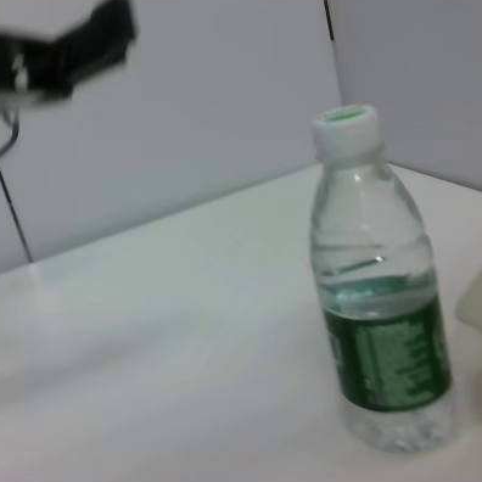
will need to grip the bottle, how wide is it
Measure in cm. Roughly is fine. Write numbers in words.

Six centimetres

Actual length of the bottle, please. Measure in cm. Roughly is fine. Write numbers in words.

Eighteen centimetres

